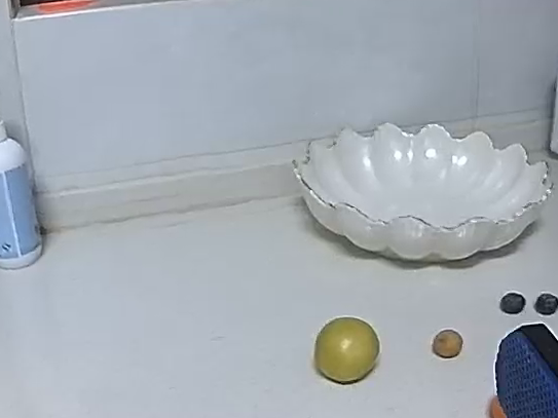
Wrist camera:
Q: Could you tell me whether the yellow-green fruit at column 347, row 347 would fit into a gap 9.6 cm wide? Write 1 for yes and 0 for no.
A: 1
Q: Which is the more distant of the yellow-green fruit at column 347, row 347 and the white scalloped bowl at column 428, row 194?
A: the white scalloped bowl
